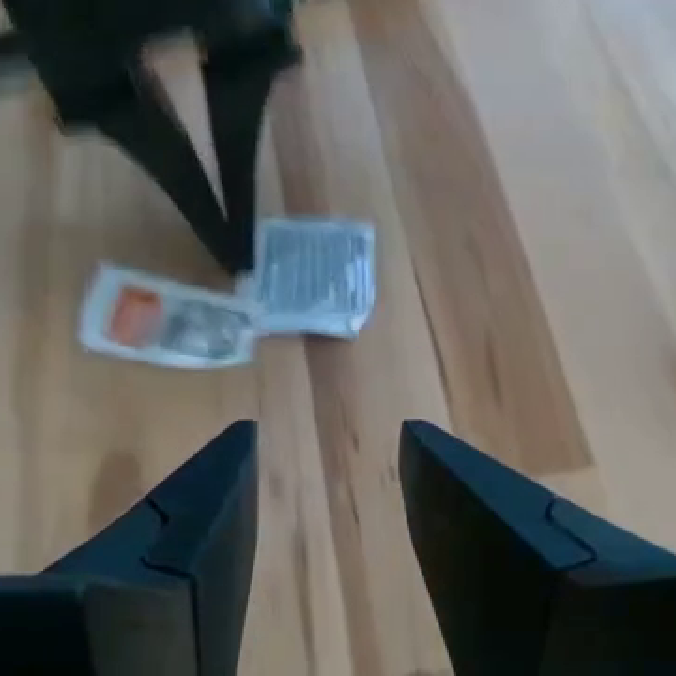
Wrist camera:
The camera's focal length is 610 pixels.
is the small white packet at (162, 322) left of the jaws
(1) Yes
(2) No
(1) Yes

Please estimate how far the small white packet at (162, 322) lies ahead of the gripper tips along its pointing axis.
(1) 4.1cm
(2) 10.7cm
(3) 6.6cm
(2) 10.7cm

